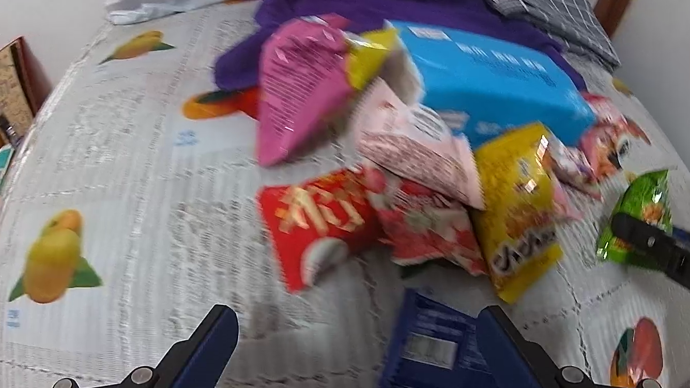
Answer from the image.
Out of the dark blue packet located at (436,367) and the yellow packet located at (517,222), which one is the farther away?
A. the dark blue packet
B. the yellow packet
B. the yellow packet
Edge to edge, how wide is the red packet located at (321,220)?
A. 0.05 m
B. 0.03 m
A. 0.05 m
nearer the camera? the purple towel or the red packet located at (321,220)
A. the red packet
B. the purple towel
A. the red packet
